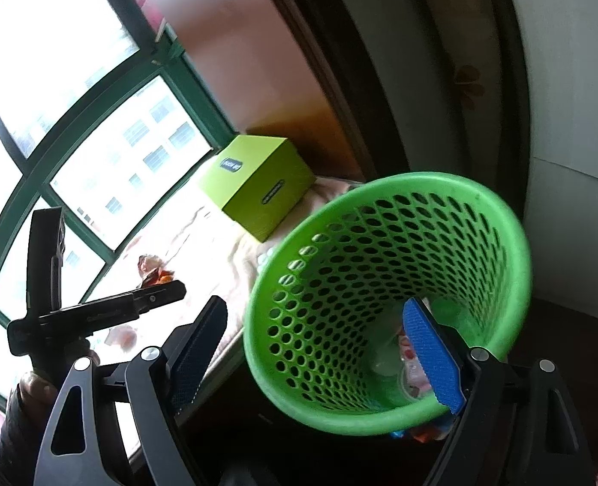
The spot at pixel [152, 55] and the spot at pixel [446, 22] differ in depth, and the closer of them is the spot at pixel [446, 22].
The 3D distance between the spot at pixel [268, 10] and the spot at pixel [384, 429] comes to 38.5 centimetres.
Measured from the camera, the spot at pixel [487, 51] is 29.0 centimetres away.
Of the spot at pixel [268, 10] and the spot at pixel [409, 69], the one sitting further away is the spot at pixel [409, 69].
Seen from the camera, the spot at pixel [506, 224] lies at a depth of 16.2 centimetres.
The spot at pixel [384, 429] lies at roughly 12.3 centimetres from the camera.
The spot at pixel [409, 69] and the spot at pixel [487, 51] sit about 18.1 centimetres from each other.
